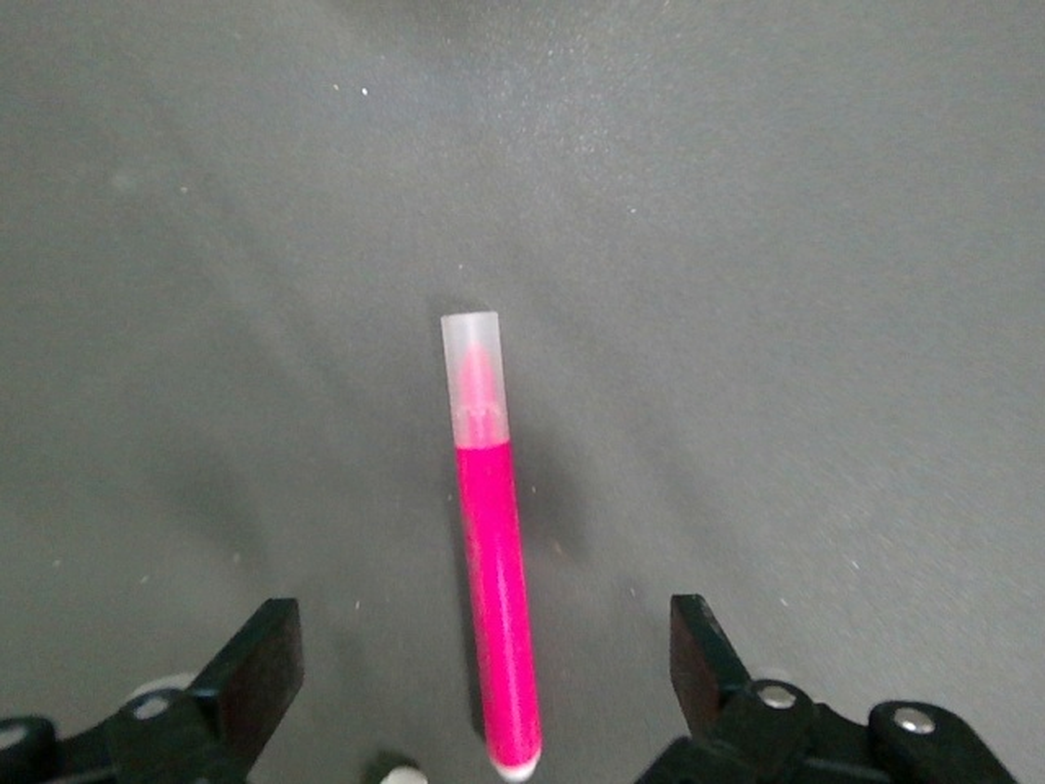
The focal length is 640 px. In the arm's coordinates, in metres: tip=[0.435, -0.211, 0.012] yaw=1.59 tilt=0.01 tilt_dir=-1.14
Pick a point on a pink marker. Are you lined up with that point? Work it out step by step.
Pink marker: at (469, 335)
Where the gripper would land: (490, 620)
Gap right in the picture: about -0.003 m
Gap up in the picture: about 0.079 m
Picture right, in the arm's axes = (cos(yaw), sin(yaw)) = (cos(1.59), sin(1.59)) = (-0.019, 1.000)
Picture up, in the arm's axes = (-sin(yaw), cos(yaw)) = (-1.000, -0.019)
Move = gap right * picture right + gap up * picture up = -0.003 * (-0.019, 1.000) + 0.079 * (-1.000, -0.019) = (-0.079, -0.005) m
Goal = tip + move = (0.435, -0.211) + (-0.079, -0.005) = (0.356, -0.216) m
Length of the move = sqrt((-0.079)^2 + (-0.005)^2) = 0.079 m
Lined up (within 0.02 m)? 0.079 >= 0.02, so no
